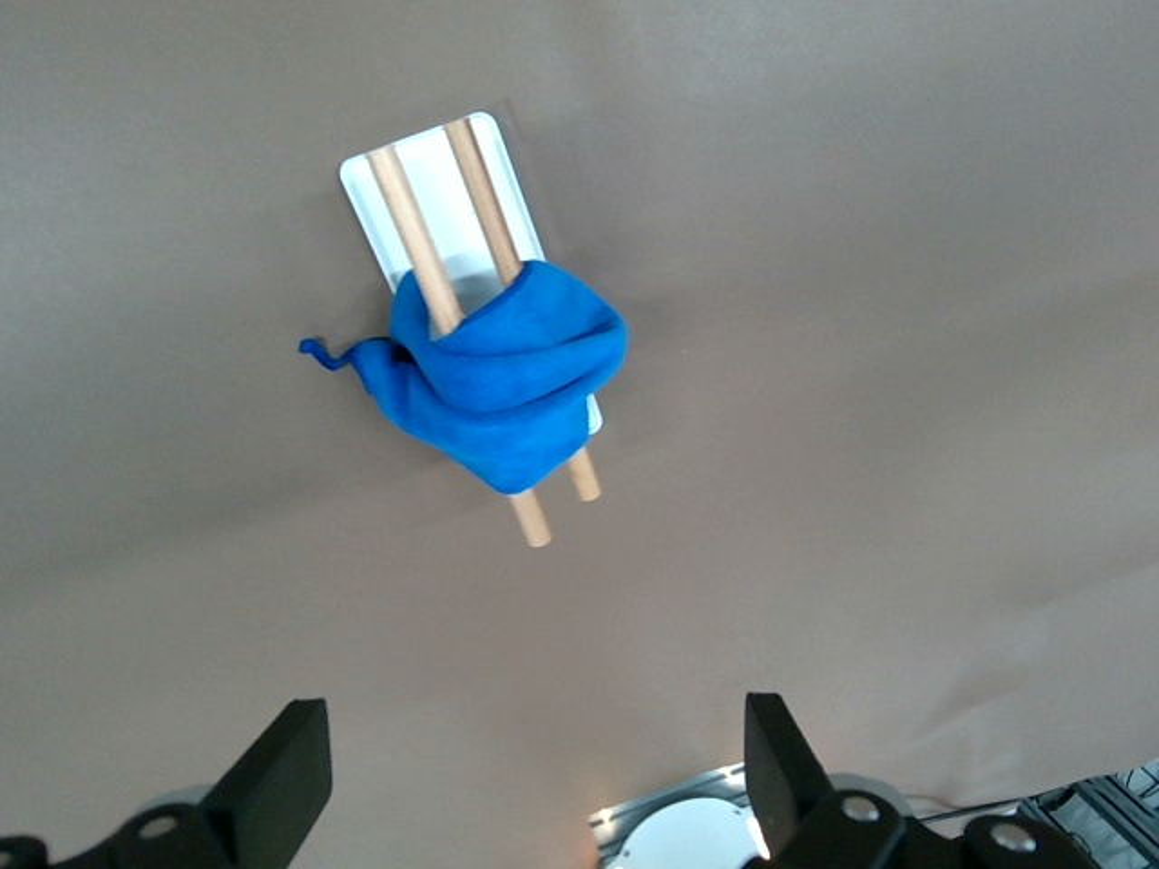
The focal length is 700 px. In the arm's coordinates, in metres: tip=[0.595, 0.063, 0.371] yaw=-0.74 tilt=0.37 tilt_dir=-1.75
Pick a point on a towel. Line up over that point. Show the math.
Towel: pixel (493, 393)
Where the gripper would land: (476, 395)
Error right in the image ≈ 0.009 m
Error up in the image ≈ 0.000 m
Image right, in the arm's axes = (cos(yaw), sin(yaw)) = (cos(-0.74), sin(-0.74)) = (0.738, -0.674)
Image up, in the arm's axes = (-sin(yaw), cos(yaw)) = (0.674, 0.738)
Move = error right × image right + error up × image up = 0.009 × (0.738, -0.674) + 0.000 × (0.674, 0.738) = (0.007, -0.006) m
Target = tip + move = (0.595, 0.063) + (0.007, -0.006) = (0.602, 0.057) m
Distance to move = √(0.007² + (-0.006)²) = 0.009 m
Already lined up (within 0.02 m)? 0.009 < 0.02, so yes
